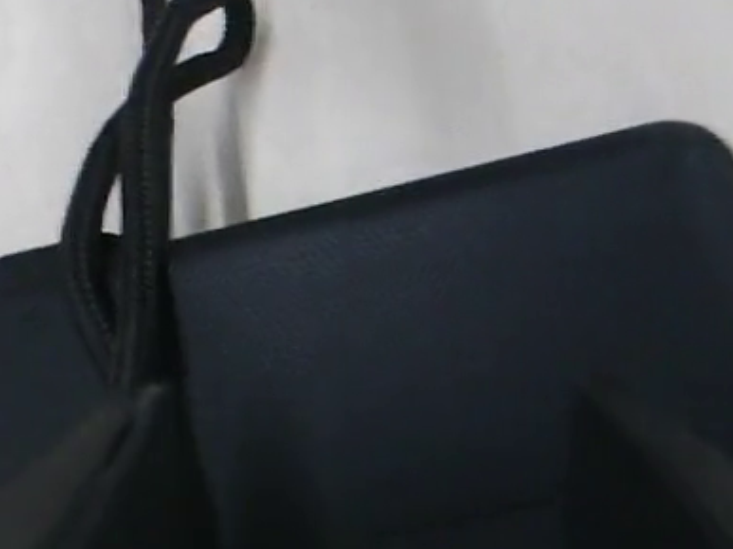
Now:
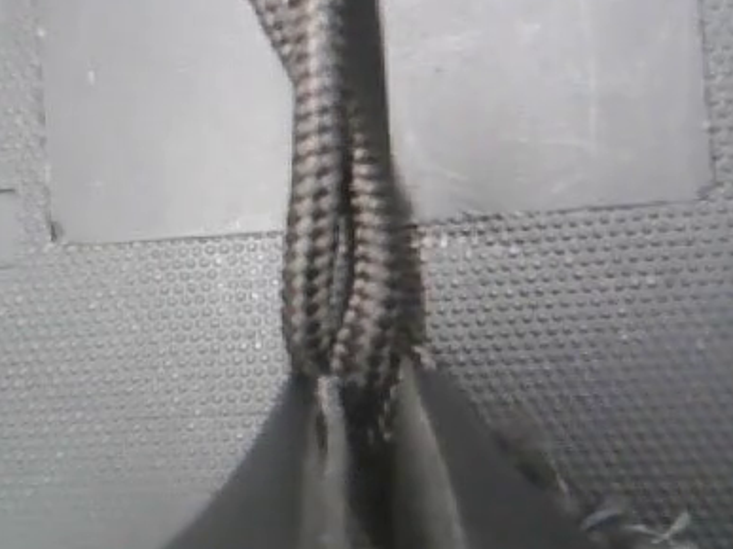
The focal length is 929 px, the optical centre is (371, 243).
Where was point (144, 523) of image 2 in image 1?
out of view
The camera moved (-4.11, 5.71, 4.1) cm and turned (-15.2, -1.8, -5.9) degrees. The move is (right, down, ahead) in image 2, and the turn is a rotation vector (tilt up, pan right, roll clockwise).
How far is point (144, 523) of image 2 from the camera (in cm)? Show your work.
Match in image 1: out of view, so can't triangulate
Estimated depth: about 14.2 cm
